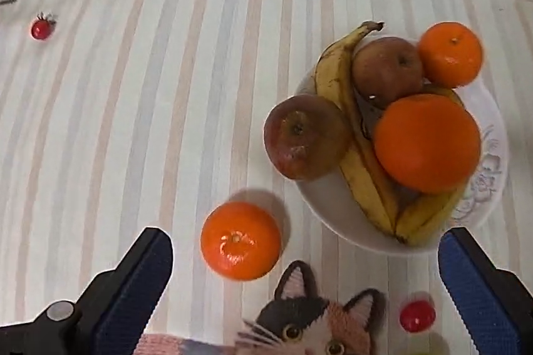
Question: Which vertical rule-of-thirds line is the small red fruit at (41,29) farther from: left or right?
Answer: Right.

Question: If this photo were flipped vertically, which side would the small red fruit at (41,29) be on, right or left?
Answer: Left.

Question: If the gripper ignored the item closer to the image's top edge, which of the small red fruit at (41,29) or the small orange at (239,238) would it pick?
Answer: The small orange.

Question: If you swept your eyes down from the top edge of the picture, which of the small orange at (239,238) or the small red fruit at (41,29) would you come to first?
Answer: The small red fruit.

